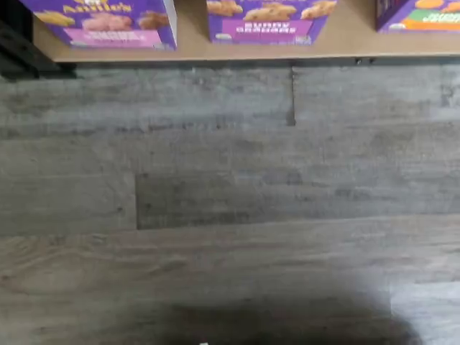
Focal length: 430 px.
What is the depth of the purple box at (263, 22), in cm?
50.0
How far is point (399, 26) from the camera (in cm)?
56.3
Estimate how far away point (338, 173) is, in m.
0.645
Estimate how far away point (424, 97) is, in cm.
65.6
